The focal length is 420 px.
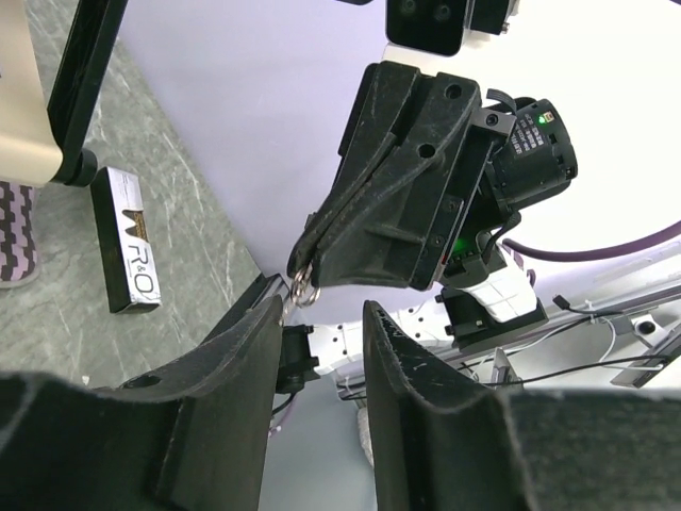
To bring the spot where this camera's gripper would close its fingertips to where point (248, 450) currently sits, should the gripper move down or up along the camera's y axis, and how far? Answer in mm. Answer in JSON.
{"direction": "down", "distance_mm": 27}

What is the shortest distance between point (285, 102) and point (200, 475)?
75.3cm

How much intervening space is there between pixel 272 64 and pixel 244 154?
17.2 centimetres

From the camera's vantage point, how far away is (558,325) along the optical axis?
2.541 feet

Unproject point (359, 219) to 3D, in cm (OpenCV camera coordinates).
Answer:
(0.8, -1.4, 15.7)

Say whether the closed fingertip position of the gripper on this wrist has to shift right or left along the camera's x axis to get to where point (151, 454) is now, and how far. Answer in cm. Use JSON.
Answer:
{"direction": "left", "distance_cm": 1.9}

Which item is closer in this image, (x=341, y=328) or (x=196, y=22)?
(x=341, y=328)

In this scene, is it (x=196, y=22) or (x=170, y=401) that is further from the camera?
(x=196, y=22)

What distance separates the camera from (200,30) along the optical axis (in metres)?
0.724

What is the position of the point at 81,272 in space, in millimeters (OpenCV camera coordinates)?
(-300, 16, 481)

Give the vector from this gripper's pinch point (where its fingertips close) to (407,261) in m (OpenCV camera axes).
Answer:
(0.039, -0.016, 0.052)

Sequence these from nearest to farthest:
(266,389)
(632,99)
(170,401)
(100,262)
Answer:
(170,401), (266,389), (100,262), (632,99)

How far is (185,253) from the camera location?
65.8 cm

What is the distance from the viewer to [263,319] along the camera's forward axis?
0.117m

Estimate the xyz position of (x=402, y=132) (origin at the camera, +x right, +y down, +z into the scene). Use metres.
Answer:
(0.029, -0.057, 0.189)

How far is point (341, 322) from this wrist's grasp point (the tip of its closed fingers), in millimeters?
776

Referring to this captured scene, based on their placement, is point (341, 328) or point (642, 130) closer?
point (341, 328)

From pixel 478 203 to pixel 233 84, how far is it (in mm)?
597

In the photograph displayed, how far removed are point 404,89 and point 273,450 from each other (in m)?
0.621

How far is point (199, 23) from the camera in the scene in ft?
2.365

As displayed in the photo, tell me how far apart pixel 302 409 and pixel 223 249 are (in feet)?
1.088

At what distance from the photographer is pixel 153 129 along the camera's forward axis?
2.311 feet

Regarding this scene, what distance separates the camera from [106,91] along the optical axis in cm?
63.5

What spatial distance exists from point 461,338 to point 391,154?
1.339ft

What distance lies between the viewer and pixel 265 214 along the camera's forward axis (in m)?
0.839

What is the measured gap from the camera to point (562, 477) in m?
0.030

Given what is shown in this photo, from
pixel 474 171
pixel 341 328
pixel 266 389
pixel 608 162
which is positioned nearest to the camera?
pixel 266 389
